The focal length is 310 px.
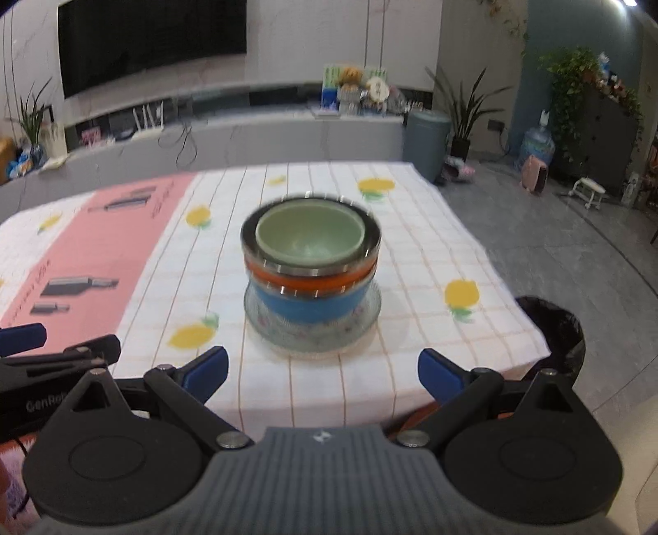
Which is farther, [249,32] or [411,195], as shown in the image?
[249,32]

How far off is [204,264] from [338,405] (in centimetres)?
27.8

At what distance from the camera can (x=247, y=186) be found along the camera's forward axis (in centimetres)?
61.6

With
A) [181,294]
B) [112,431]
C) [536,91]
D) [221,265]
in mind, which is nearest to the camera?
[112,431]

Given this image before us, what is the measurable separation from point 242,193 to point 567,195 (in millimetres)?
2476

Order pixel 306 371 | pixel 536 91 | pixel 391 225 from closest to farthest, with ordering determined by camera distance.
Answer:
pixel 306 371 < pixel 391 225 < pixel 536 91

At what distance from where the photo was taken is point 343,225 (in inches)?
11.89

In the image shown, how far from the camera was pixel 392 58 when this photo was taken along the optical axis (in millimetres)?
1539

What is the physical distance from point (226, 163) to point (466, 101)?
159.3 centimetres

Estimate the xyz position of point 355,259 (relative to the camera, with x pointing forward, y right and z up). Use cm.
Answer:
(25.5, 2.6, 1.4)

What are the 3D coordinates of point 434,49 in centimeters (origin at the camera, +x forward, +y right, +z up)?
(150.1, 70.8, 147.4)

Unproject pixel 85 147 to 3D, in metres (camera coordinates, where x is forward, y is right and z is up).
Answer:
(1.452, -1.588, 0.860)

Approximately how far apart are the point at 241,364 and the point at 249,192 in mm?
399

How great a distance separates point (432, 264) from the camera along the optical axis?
441 millimetres

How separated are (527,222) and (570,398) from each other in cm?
173.7

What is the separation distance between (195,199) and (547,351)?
25.77 inches

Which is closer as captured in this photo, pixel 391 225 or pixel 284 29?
pixel 391 225

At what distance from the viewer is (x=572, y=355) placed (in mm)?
524

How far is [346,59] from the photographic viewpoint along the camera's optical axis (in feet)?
4.988

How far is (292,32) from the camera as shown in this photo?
1364mm

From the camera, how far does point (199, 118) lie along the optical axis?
1.621 meters

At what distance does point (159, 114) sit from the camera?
1.477 m

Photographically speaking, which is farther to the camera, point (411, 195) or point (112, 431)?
point (411, 195)
